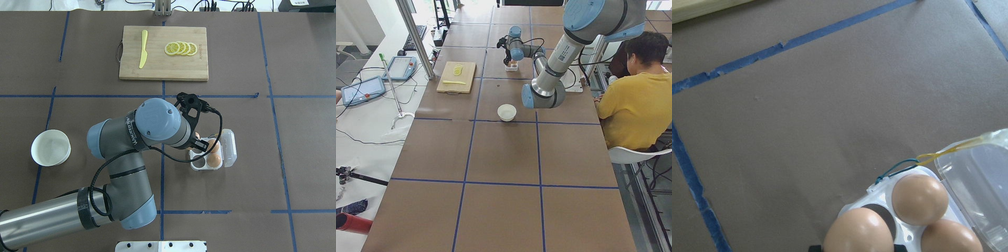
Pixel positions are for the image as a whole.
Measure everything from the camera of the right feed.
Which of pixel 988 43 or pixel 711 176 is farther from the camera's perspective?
pixel 988 43

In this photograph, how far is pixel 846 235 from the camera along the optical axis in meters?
0.148

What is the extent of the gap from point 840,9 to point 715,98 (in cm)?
17.7

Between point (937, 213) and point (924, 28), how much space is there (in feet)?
0.753

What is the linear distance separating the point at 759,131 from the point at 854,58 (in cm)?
13.4

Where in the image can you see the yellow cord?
(952, 149)

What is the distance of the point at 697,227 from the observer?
0.206 meters

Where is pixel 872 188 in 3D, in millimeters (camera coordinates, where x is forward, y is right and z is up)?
(214, 28, -53)

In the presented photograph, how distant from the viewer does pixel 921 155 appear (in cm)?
26.5

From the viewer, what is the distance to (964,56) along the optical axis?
0.314 metres

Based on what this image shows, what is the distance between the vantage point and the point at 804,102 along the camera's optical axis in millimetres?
254

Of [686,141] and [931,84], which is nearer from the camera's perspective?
[686,141]

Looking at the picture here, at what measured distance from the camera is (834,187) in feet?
0.779

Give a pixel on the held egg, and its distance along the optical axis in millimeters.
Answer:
(858,232), 147 millimeters

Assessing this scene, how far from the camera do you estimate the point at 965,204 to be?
0.226 metres

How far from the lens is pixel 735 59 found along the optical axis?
0.251 meters

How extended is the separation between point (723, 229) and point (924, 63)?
0.909 feet

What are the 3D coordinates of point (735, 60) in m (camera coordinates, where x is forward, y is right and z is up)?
(0.251, -0.107, 0.069)

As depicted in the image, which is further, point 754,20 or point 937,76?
point 937,76
